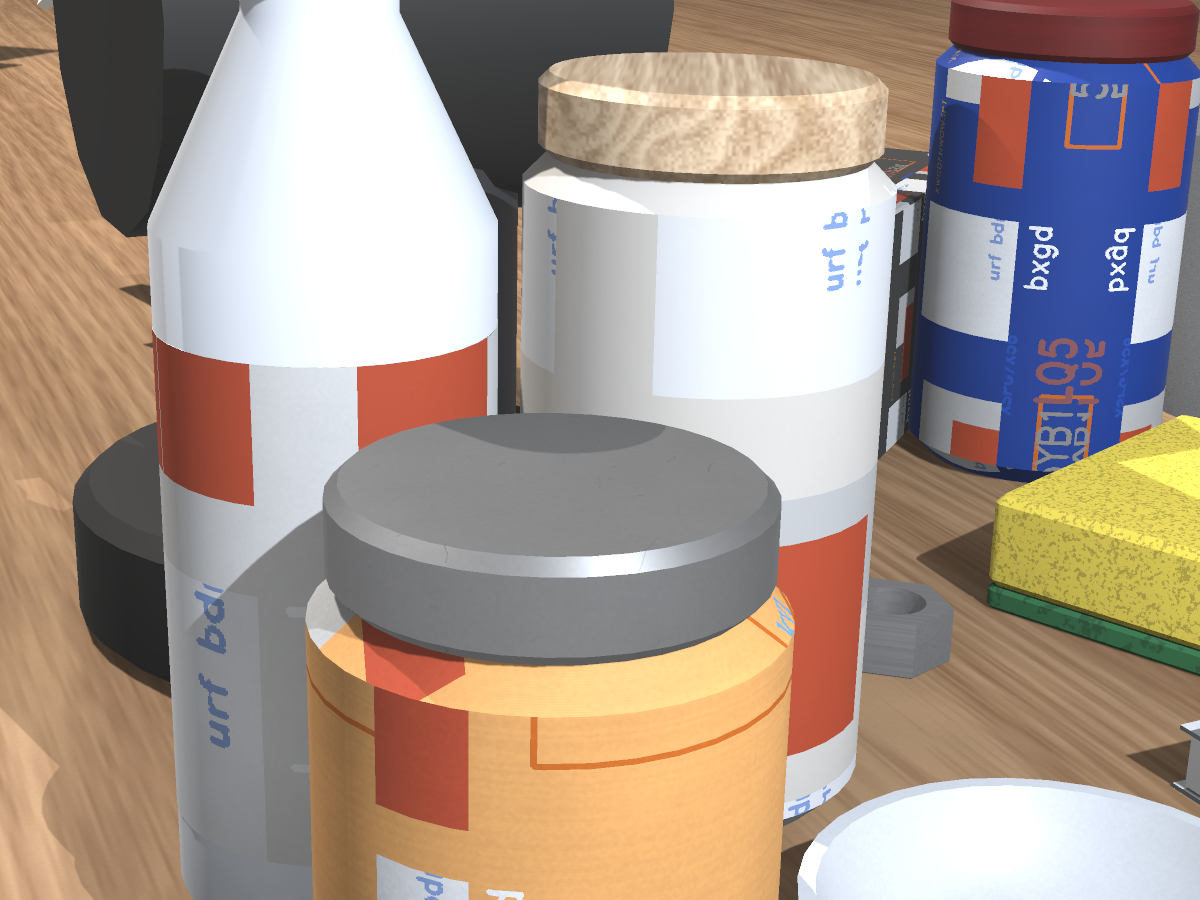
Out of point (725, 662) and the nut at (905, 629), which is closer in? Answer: point (725, 662)
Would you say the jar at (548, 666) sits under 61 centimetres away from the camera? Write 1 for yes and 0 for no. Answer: 1
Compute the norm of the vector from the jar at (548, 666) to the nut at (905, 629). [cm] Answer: 21.0
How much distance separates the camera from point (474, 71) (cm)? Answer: 40.4
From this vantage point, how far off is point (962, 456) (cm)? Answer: 58.0
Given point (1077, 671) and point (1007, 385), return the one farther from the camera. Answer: point (1007, 385)
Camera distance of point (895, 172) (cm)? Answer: 63.0
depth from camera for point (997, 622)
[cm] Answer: 47.8
